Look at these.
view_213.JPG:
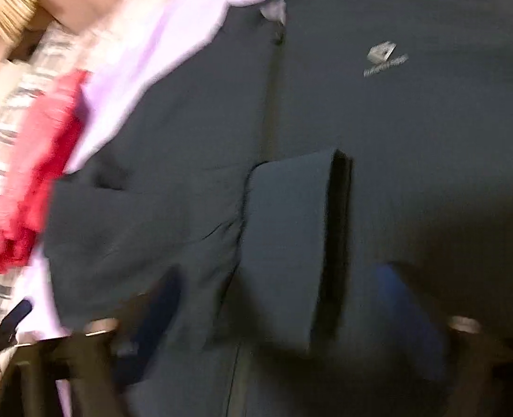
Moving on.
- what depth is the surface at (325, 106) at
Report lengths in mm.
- about 188 mm
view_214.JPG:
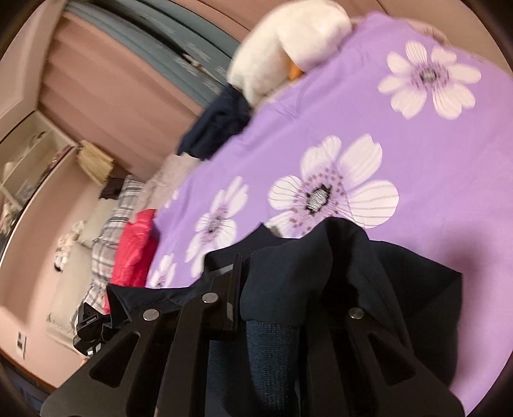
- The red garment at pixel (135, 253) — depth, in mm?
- about 737 mm
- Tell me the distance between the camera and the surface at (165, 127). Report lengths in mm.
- about 1272 mm
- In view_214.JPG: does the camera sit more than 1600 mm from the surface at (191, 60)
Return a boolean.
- false
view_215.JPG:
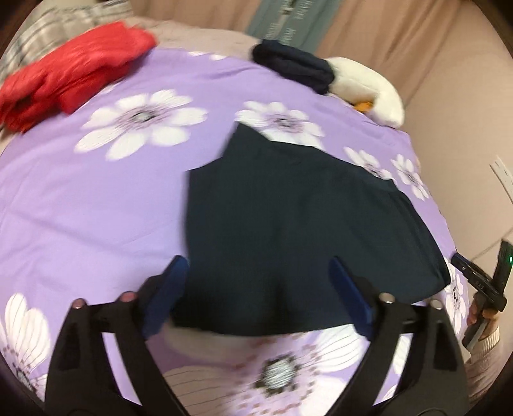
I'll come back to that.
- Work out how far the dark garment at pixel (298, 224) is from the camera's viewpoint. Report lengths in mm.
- about 245 mm
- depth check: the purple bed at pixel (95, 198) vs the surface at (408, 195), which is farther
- the surface at (408, 195)
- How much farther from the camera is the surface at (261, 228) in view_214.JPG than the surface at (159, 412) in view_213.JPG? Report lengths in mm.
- 186 mm
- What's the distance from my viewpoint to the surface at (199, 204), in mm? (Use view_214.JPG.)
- about 656 mm
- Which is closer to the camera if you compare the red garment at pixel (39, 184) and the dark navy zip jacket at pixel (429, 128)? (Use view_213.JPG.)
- the dark navy zip jacket
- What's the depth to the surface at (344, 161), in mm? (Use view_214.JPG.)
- about 274 mm
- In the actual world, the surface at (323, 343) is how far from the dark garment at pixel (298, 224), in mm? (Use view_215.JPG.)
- about 154 mm
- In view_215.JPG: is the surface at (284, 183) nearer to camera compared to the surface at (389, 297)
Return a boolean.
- false
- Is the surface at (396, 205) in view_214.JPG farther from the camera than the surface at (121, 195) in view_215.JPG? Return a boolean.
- false
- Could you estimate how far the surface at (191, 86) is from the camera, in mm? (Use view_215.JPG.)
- about 447 mm
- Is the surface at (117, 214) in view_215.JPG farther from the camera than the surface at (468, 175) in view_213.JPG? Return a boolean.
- true
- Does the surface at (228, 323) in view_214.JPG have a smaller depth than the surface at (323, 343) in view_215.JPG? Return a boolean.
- true
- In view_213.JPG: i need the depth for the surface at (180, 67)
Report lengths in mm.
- about 368 mm
